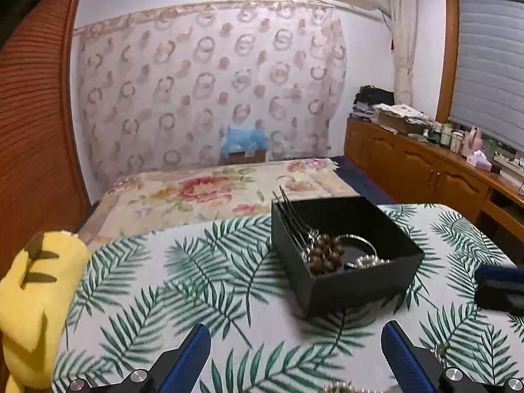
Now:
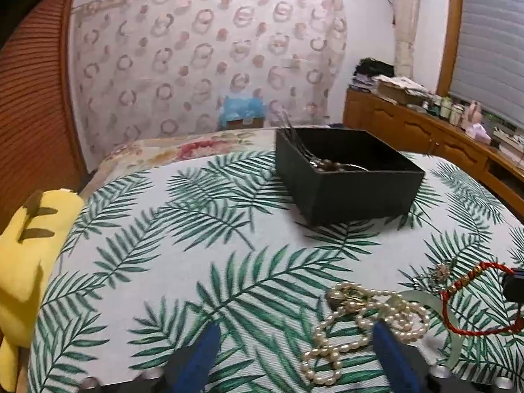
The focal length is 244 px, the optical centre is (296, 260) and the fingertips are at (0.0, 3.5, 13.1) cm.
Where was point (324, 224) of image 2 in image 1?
[321, 314]
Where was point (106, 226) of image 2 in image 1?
[107, 303]
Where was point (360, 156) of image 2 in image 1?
[358, 221]
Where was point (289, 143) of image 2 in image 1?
[284, 226]
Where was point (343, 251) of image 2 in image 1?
[337, 346]
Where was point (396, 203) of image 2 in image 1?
[393, 285]
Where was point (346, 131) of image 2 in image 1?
[344, 195]
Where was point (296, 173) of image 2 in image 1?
[290, 259]
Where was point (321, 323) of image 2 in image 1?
out of view
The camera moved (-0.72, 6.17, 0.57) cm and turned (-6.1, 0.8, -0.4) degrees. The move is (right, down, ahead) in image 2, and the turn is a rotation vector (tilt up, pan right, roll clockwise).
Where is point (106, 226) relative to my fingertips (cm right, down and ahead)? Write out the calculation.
Same point in image 1: (107, 303)
Lens distortion: too large to triangulate
Estimated depth: about 20.5 cm
Right of the camera: about -20.8 cm
Down from the camera: about -3.6 cm
Offset = (right, down, depth) - fingertips = (-20.8, -3.6, 20.5) - (0.0, 3.5, 13.1) = (-20.8, -7.1, 7.4) cm
Is that point where the fingertips would close? no
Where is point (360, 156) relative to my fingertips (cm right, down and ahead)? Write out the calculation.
Same point in image 1: (358, 221)
Lens distortion: too large to triangulate
Estimated depth: about 30.7 cm
Right of the camera: about 8.7 cm
Down from the camera: about -14.3 cm
Offset = (right, down, depth) - fingertips = (8.7, -14.3, 30.7) - (0.0, 3.5, 13.1) = (8.7, -17.8, 17.6) cm
Is that point where the fingertips would close? no
